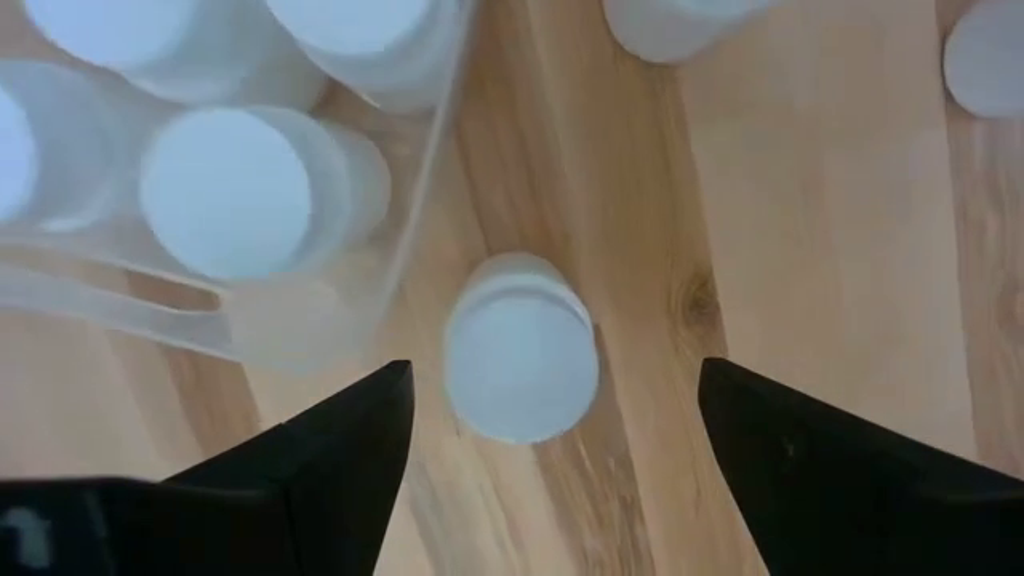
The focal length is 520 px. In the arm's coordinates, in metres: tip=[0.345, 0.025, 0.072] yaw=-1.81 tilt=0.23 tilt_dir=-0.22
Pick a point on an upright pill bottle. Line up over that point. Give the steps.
Upright pill bottle: pixel (519, 348)
Going straight down, the gripper lands at: (560, 372)
Offset right in the image ≈ -0.010 m
Offset up in the image ≈ 0.006 m
Image right, in the arm's axes = (cos(yaw), sin(yaw)) = (cos(-1.81), sin(-1.81)) = (-0.237, -0.972)
Image up, in the arm's axes = (-sin(yaw), cos(yaw)) = (0.972, -0.237)
Move = offset right · image right + offset up · image up = -0.010 · (-0.237, -0.972) + 0.006 · (0.972, -0.237) = (0.008, 0.008) m
New position = tip + move = (0.345, 0.025) + (0.008, 0.008) = (0.353, 0.033) m
Distance to move = √(0.008² + 0.008²) = 0.011 m
Lined up before the move (within 0.02 m)? 0.011 < 0.02, so yes
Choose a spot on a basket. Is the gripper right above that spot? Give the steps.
Basket: pixel (420, 176)
Going straight down, the gripper lands at: (560, 372)
Offset right in the image ≈ -0.044 m
Offset up in the image ≈ 0.050 m
Image right, in the arm's axes = (cos(yaw), sin(yaw)) = (cos(-1.81), sin(-1.81)) = (-0.237, -0.972)
Image up, in the arm's axes = (-sin(yaw), cos(yaw)) = (0.972, -0.237)
Move = offset right · image right + offset up · image up = -0.044 · (-0.237, -0.972) + 0.050 · (0.972, -0.237) = (0.059, 0.031) m
New position = tip + move = (0.345, 0.025) + (0.059, 0.031) = (0.404, 0.056) m
Distance to move = √(0.059² + 0.031²) = 0.067 m
Lined up (within 0.02 m)? 0.067 ≥ 0.02, so no
